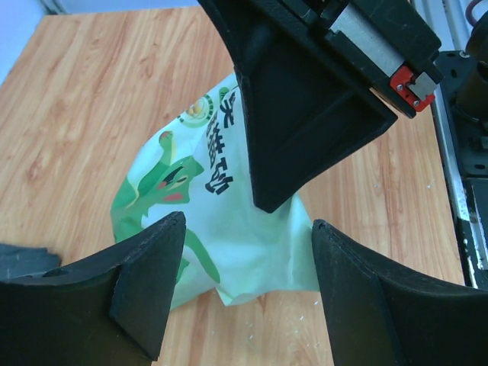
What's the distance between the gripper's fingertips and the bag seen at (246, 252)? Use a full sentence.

Right now, the bag seen at (246, 252) is 50 mm from the gripper tips.

